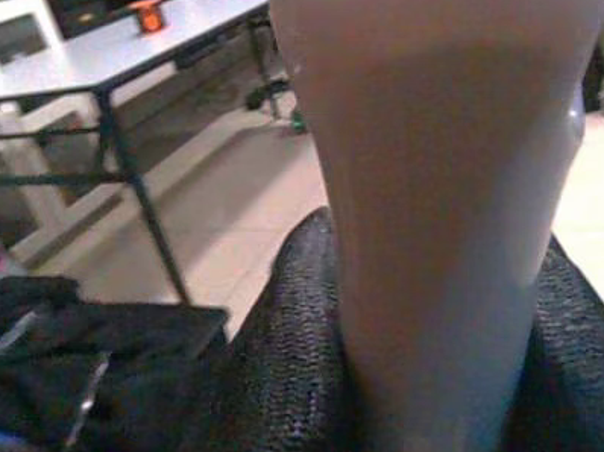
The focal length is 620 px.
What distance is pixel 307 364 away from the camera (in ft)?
0.21

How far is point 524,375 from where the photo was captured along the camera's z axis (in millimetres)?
64

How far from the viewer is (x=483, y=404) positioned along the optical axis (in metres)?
0.06

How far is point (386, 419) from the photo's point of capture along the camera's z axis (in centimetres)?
6.5

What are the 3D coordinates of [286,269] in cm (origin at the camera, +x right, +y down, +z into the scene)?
(-0.2, 0.5, 7.6)

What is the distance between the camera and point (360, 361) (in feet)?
0.21

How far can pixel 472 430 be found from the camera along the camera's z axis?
63mm

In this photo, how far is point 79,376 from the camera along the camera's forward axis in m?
0.99

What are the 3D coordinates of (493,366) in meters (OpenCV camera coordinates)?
(0.018, 0.014, 0.059)

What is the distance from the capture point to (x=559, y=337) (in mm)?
63

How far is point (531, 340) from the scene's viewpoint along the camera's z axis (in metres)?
0.06

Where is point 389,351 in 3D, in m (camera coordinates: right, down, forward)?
(0.008, 0.012, 0.060)
